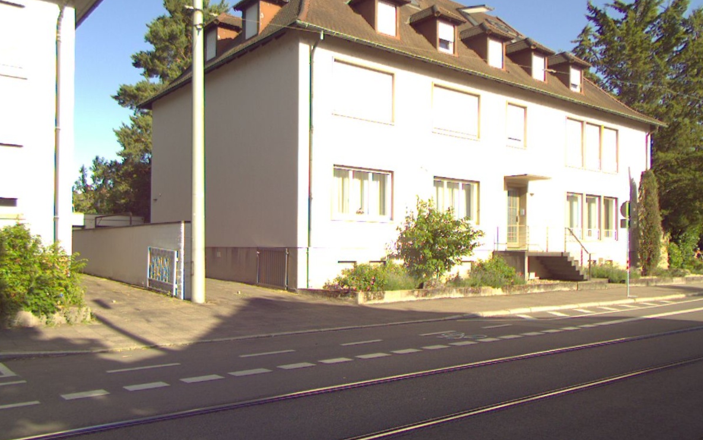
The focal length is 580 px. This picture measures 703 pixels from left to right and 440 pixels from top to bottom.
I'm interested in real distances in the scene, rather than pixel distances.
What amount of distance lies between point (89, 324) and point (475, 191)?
15.7 metres

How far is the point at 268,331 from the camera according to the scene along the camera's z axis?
1087 cm

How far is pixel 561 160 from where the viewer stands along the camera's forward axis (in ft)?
87.3

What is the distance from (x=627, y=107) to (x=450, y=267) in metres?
16.2

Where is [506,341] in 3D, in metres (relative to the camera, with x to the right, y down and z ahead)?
(2.46, 1.89, 9.79)

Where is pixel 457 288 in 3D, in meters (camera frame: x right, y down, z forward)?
(3.22, 2.05, 18.67)

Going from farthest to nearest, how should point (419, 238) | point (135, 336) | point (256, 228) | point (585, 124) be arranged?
point (585, 124) → point (419, 238) → point (256, 228) → point (135, 336)

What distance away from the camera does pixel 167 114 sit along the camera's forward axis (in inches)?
936

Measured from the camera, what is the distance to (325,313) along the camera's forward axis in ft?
44.3

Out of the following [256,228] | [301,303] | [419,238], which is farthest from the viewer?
[419,238]

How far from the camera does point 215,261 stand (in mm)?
20497

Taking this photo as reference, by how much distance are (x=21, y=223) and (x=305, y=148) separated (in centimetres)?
858

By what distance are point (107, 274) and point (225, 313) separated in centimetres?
796

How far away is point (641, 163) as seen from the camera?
1183 inches

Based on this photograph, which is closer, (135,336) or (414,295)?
(135,336)

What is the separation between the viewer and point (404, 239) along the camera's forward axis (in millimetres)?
19988

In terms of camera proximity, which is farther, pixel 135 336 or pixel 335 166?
pixel 335 166

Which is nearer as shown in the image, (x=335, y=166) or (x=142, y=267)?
(x=142, y=267)

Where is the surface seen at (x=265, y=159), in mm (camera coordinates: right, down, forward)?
(-2709, -1832, 18094)

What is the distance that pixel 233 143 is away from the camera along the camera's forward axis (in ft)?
64.4

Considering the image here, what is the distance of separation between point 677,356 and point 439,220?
10413 mm

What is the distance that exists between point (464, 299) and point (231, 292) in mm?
6538

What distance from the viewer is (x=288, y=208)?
17133 mm
